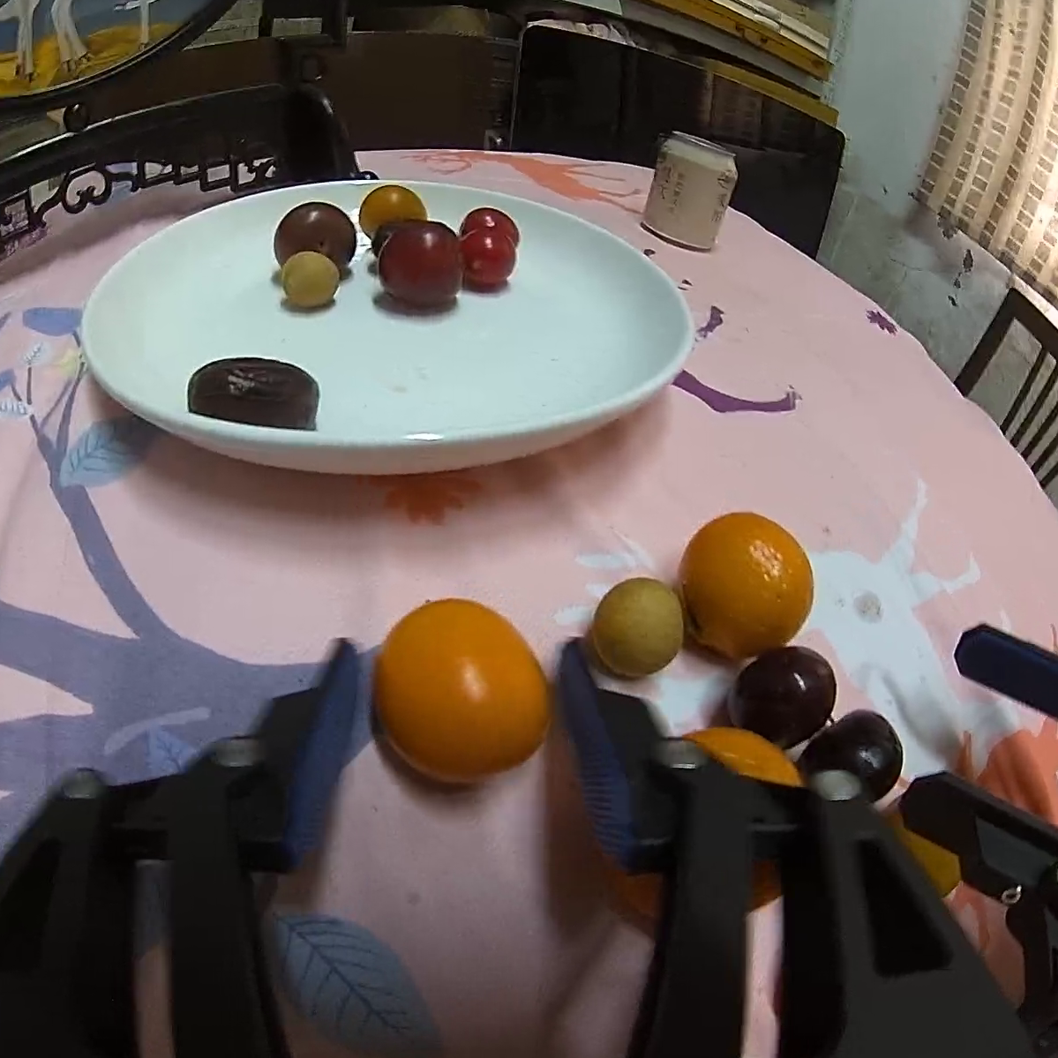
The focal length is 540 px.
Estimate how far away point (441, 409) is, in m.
0.182
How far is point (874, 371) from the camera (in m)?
0.277
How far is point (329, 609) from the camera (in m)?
0.137
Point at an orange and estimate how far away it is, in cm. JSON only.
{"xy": [461, 690], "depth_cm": 10.0}
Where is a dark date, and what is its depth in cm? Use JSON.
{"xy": [254, 392], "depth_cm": 14.0}
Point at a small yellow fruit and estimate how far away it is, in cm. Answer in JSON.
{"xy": [635, 628], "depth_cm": 12.3}
